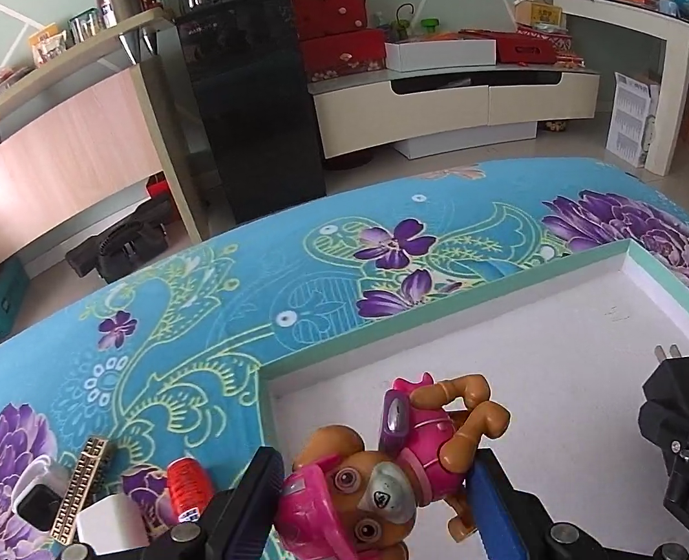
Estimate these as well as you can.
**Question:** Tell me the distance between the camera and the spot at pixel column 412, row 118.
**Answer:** approximately 129.4 cm

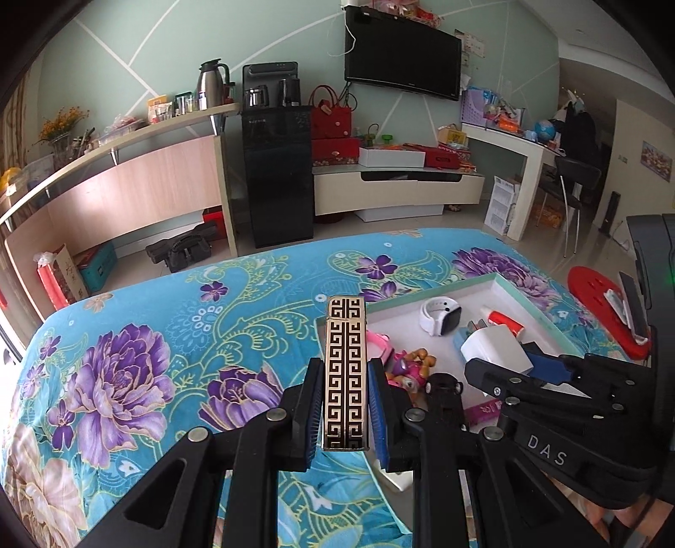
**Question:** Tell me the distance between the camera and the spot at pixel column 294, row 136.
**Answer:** approximately 100.6 cm

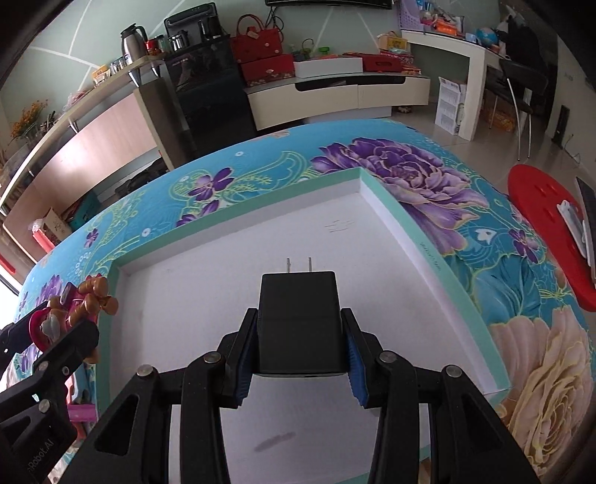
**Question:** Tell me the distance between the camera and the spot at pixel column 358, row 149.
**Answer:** approximately 27.7 cm

